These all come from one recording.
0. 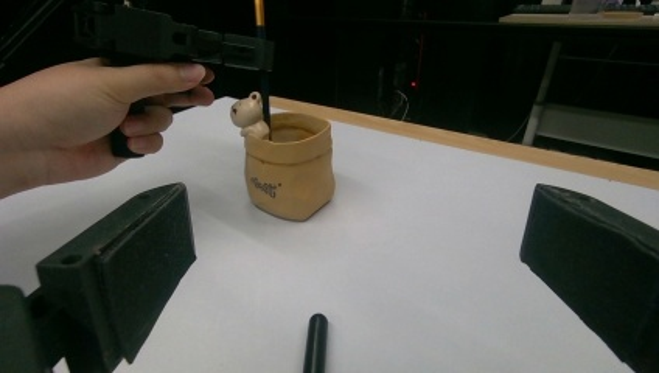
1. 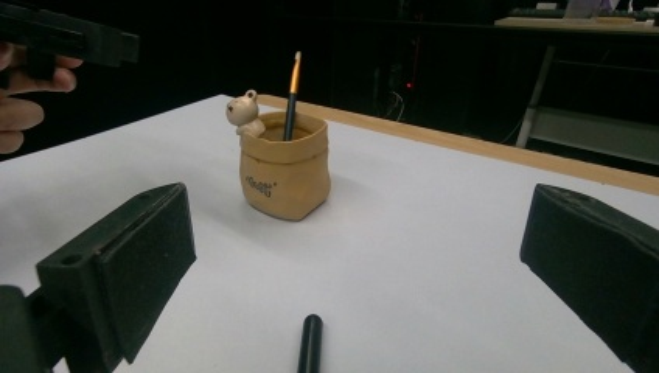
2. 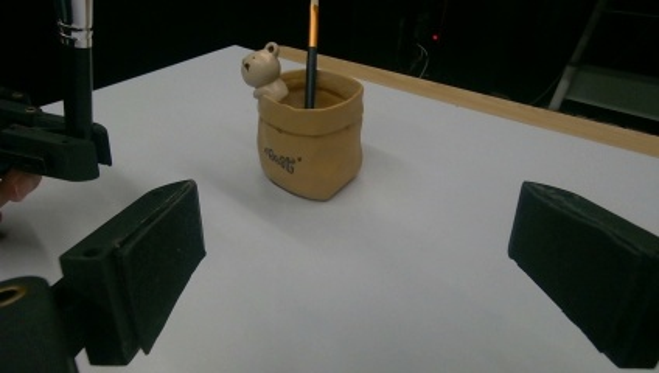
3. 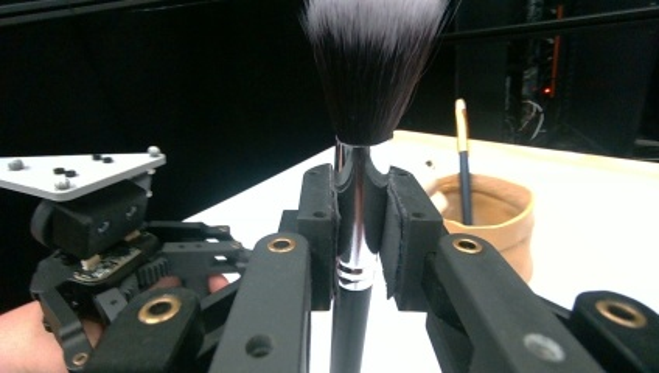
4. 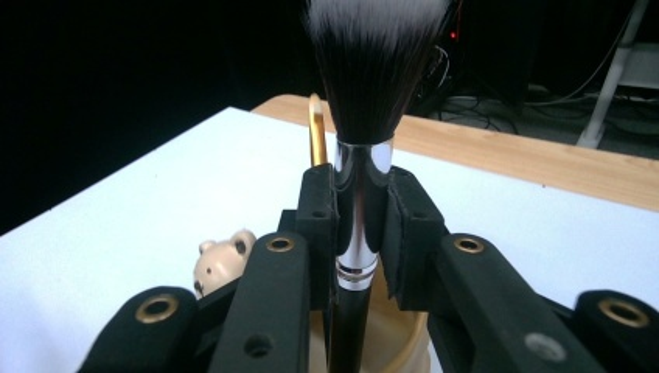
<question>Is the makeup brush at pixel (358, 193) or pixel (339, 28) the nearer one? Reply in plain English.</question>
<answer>From the camera's viewpoint, the closer of the makeup brush at pixel (358, 193) and pixel (339, 28) is pixel (339, 28).</answer>
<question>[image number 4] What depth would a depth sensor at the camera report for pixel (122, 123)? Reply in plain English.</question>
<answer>Relative to the camera, pixel (122, 123) sits at a depth of 96.4 cm.</answer>
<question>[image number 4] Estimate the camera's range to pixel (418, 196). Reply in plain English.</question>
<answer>From the lens, pixel (418, 196) is about 8.7 cm away.</answer>
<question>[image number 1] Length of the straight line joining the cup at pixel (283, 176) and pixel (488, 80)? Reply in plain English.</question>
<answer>The Euclidean distance from the cup at pixel (283, 176) to pixel (488, 80) measures 164.3 cm.</answer>
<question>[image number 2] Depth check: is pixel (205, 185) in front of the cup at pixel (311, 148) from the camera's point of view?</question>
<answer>no</answer>
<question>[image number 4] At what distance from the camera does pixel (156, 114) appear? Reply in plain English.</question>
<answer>Pixel (156, 114) sits 104.0 cm from the camera.</answer>
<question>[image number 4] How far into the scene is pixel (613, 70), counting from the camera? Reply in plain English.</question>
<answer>The camera sees pixel (613, 70) at a depth of 115.9 cm.</answer>
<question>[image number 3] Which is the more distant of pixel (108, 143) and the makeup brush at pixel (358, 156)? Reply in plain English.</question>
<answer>Of pixel (108, 143) and the makeup brush at pixel (358, 156), the one with the larger depth is pixel (108, 143).</answer>
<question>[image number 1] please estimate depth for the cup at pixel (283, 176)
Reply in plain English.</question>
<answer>The depth at the cup at pixel (283, 176) is 27.5 cm.</answer>
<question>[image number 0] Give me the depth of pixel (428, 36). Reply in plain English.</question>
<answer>Pixel (428, 36) has a depth from the camera of 174.4 cm.</answer>
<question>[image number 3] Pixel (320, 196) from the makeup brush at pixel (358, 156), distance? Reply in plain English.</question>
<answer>The actual distance between pixel (320, 196) and the makeup brush at pixel (358, 156) is close to 1.4 cm.</answer>
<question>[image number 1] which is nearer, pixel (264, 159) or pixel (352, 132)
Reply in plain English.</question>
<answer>Measured from the camera, the closer of pixel (264, 159) and pixel (352, 132) is pixel (264, 159).</answer>
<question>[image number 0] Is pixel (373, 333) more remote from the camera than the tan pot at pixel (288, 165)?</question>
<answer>no</answer>
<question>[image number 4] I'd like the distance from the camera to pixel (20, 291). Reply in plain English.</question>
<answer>The distance from the camera to pixel (20, 291) is 26.0 cm.</answer>
